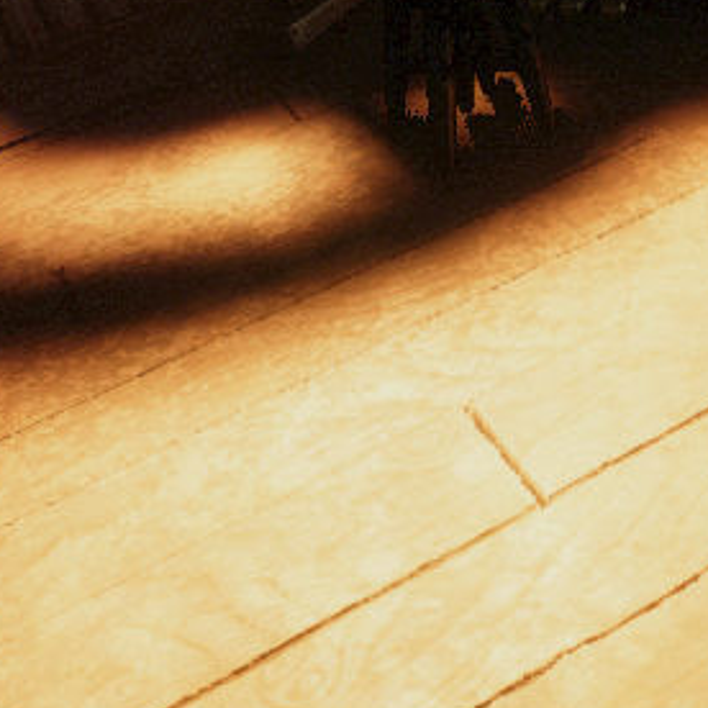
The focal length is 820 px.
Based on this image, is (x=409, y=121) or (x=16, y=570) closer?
(x=16, y=570)

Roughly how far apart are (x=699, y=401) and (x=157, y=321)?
3.68 ft

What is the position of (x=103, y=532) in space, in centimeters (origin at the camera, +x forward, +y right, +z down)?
(141, -42, 31)

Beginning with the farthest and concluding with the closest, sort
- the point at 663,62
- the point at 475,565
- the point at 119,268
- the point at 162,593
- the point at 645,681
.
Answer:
the point at 663,62 → the point at 119,268 → the point at 162,593 → the point at 475,565 → the point at 645,681

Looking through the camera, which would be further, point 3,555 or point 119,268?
point 119,268

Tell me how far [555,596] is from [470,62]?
1.32 metres

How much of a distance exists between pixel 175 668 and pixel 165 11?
269 cm

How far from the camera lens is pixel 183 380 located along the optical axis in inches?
65.4

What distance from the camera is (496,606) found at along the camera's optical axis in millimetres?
1137

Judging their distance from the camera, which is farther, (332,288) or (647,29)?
(647,29)

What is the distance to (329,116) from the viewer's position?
235 cm

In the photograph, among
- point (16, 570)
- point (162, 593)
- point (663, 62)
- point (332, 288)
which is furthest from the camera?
point (663, 62)

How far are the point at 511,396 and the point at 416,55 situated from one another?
4.75 feet

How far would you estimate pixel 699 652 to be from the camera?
1019 mm

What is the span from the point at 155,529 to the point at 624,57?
5.72 ft

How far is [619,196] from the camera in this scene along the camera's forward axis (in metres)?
1.79

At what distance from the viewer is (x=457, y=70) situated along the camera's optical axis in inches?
77.0

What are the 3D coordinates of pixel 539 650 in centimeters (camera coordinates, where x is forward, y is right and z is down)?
(107, 26, 41)

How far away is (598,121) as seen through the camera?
2035mm

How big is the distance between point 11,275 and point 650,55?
1737mm

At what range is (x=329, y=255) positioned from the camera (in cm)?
187

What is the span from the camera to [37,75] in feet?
9.96

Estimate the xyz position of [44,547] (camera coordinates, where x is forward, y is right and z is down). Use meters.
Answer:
(1.42, -0.52, 0.34)
